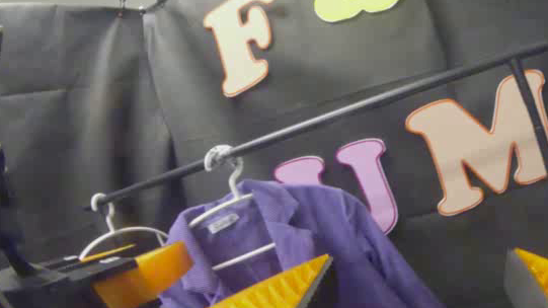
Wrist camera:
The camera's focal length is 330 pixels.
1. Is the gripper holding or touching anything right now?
No, the gripper doesn't appear to be holding anything.
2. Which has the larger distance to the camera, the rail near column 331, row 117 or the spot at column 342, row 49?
The spot at column 342, row 49
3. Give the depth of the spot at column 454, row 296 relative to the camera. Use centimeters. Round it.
67 cm
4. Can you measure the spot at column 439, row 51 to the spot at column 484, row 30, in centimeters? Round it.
13 cm
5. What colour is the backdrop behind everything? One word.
Black
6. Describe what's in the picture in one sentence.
A purple garment hangs on a white hanger from a dark rail next to another white hanger, with large colourful letters on a black backdrop behind and yellow-orange gripper parts in the foreground.
